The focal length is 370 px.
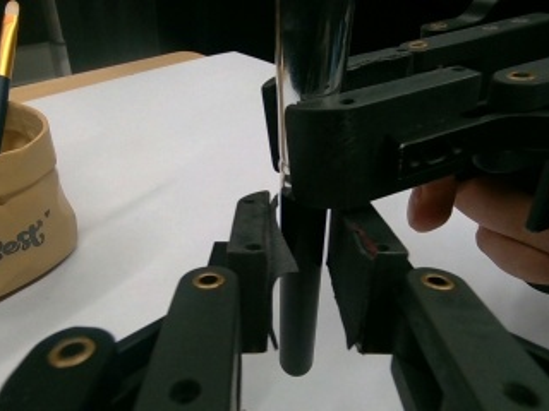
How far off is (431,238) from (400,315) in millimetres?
212

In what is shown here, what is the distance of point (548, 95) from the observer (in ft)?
0.252

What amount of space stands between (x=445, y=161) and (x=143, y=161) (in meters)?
0.262

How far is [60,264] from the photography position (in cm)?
20.7

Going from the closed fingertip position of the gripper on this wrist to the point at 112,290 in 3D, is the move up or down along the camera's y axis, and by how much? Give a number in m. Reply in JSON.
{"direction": "down", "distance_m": 0.038}

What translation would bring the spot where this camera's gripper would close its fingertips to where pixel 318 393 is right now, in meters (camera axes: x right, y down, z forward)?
(0.013, 0.077, 0.054)

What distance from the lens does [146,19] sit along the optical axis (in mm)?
2091

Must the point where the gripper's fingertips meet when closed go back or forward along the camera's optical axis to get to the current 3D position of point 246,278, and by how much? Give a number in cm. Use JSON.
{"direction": "back", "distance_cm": 3.9}

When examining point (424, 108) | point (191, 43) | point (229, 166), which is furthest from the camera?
point (191, 43)

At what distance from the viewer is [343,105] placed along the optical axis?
63mm

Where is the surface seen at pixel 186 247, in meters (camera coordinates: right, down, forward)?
(-0.055, 0.026, 0.230)

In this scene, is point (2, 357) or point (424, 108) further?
point (2, 357)

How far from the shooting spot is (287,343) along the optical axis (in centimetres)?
10.2

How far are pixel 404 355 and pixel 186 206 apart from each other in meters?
0.212

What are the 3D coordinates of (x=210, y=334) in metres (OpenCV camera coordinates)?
(-0.010, 0.020, 0.057)

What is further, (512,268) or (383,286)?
(512,268)

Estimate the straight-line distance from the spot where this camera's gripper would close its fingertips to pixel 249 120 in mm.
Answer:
292

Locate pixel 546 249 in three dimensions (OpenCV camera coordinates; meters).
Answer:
(0.095, 0.015, 0.132)

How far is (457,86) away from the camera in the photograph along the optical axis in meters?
0.079

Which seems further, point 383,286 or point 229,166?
point 229,166

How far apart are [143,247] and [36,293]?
60 millimetres

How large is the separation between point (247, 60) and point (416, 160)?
0.534m

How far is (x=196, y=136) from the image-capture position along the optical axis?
34.7 centimetres

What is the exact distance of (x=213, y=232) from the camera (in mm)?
244

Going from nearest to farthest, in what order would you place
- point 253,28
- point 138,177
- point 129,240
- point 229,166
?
point 129,240
point 138,177
point 229,166
point 253,28

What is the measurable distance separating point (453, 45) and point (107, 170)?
0.253 metres

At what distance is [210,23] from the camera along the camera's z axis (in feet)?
4.363
